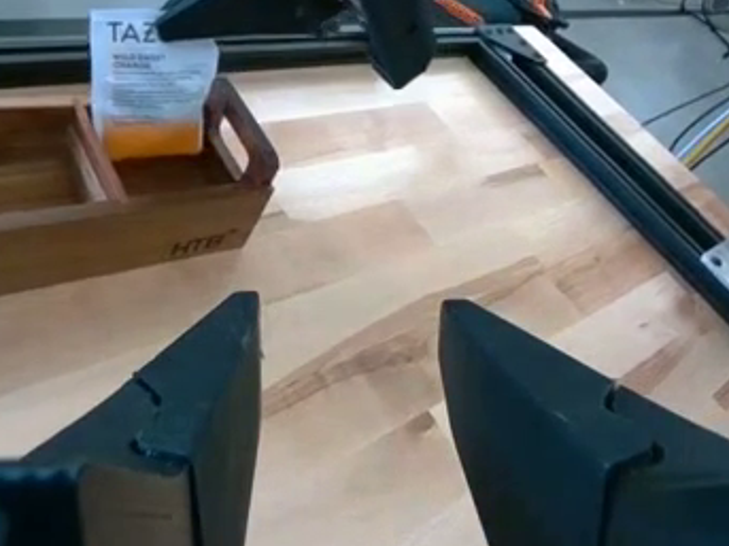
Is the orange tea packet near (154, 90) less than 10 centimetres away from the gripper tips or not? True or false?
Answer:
false
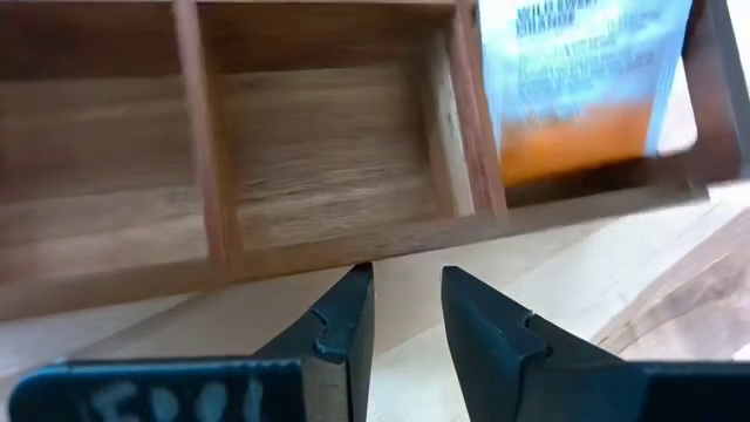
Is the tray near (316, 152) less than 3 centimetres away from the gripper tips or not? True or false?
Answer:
false
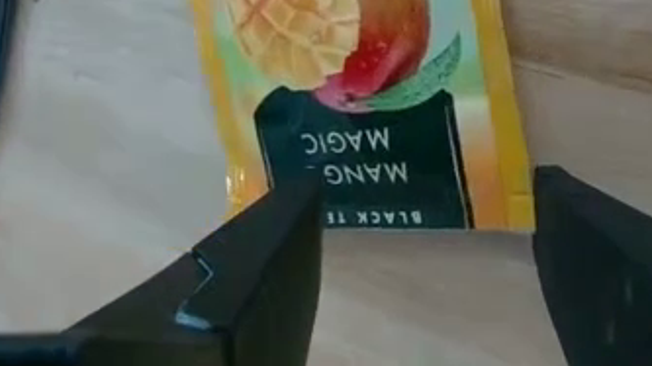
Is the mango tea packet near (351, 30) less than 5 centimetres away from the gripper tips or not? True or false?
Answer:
true
